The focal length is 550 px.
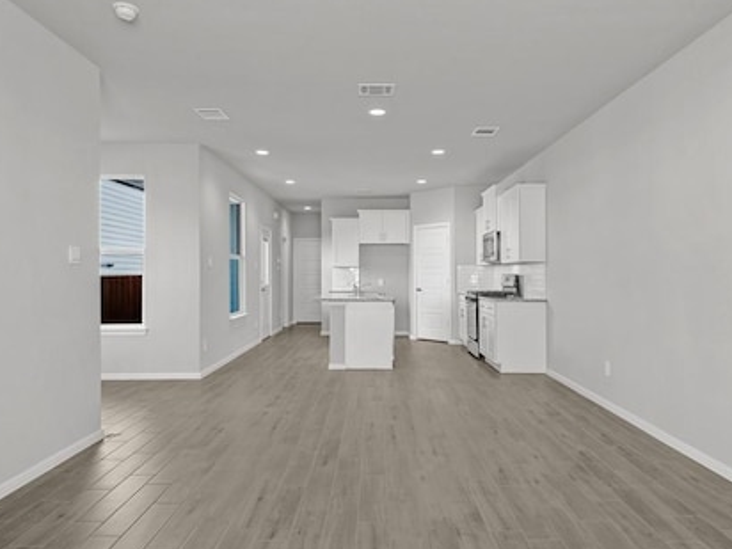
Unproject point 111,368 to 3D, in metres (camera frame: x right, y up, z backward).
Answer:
(-2.90, -1.07, -6.34)

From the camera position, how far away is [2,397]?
306 centimetres

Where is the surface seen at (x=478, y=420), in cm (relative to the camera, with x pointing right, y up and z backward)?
(93, -120, -456)

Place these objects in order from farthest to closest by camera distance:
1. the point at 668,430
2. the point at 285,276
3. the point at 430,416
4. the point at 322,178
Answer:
the point at 285,276
the point at 322,178
the point at 430,416
the point at 668,430

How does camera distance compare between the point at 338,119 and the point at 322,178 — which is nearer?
the point at 338,119

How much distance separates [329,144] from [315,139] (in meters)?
0.30

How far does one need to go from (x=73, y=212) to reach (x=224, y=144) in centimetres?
289

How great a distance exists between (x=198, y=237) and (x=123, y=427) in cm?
248

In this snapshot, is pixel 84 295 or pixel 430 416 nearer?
pixel 84 295

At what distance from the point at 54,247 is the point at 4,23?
131cm

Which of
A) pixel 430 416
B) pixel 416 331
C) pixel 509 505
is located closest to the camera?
pixel 509 505

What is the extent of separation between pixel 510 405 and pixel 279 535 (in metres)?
3.01

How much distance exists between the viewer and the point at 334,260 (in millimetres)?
10761

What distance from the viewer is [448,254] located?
9592mm

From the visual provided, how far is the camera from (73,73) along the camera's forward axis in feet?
12.4

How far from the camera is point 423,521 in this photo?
2687 millimetres

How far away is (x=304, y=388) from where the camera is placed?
589 cm

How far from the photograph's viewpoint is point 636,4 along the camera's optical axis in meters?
3.10

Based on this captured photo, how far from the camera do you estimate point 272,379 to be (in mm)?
6377

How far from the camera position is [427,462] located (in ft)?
11.6

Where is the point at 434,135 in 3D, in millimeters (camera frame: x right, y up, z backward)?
(749, 1516, -6030)

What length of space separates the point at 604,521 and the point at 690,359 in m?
1.50
